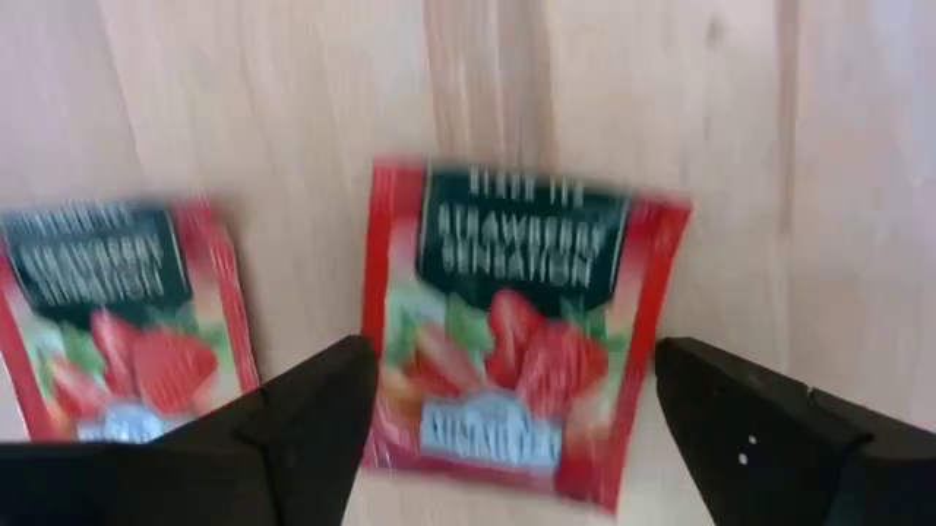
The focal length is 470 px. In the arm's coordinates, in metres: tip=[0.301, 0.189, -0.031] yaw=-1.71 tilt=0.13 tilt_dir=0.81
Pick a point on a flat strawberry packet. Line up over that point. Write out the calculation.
Flat strawberry packet: pixel (511, 329)
Where the gripper would land: (517, 341)
Error right in the image ≈ -0.001 m
Error up in the image ≈ 0.009 m
Image right, in the arm's axes = (cos(yaw), sin(yaw)) = (cos(-1.71), sin(-1.71)) = (-0.139, -0.990)
Image up, in the arm's axes = (-sin(yaw), cos(yaw)) = (0.990, -0.139)
Move = error right × image right + error up × image up = -0.001 × (-0.139, -0.990) + 0.009 × (0.990, -0.139) = (0.009, 0.000) m
New position = tip + move = (0.301, 0.189) + (0.009, 0.000) = (0.310, 0.189) m
Length of the move = √(0.009² + 0.000²) = 0.009 m
Lined up to begin with (within 0.02 m)? 0.009 < 0.02, so yes
